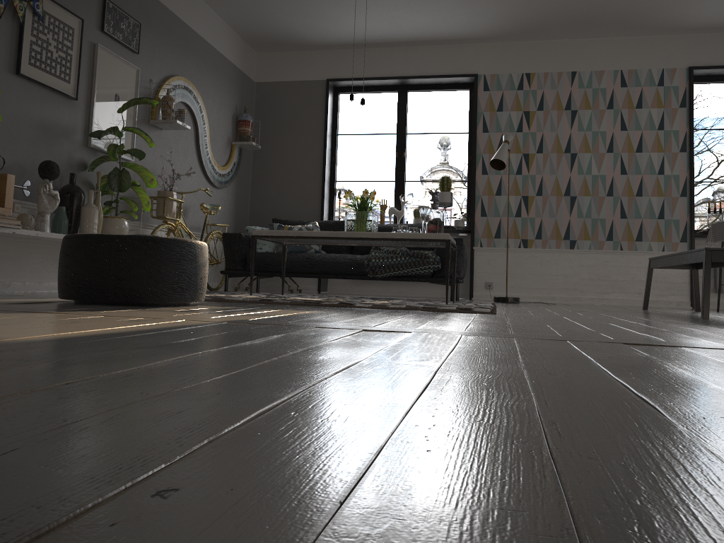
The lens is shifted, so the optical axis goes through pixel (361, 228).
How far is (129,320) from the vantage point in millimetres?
2057

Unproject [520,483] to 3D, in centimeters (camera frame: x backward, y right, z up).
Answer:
(-50, 13, -20)

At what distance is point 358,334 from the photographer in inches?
74.3

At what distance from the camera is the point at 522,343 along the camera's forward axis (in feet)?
5.76

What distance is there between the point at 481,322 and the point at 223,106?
513 centimetres

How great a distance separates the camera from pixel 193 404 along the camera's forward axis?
29.4 inches

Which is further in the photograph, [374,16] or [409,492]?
[374,16]

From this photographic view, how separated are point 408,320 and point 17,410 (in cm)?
202

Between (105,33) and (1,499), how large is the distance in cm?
509

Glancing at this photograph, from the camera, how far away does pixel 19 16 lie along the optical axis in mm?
3967

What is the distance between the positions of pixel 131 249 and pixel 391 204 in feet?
119

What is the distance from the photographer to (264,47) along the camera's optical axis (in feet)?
25.4

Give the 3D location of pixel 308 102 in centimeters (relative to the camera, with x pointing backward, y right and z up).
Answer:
(-774, -66, 156)

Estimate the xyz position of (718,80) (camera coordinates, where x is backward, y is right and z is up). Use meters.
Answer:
(-6.95, 3.97, 1.64)

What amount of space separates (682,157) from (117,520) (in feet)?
24.3

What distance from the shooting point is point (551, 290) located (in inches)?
273

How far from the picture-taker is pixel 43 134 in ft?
13.9

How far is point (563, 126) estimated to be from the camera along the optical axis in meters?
7.07

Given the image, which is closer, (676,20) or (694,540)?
(694,540)

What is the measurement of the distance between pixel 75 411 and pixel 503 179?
679cm

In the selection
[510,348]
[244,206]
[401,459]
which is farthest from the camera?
[244,206]

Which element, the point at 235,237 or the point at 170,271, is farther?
the point at 235,237

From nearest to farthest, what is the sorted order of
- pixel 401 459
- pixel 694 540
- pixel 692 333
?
pixel 694 540
pixel 401 459
pixel 692 333
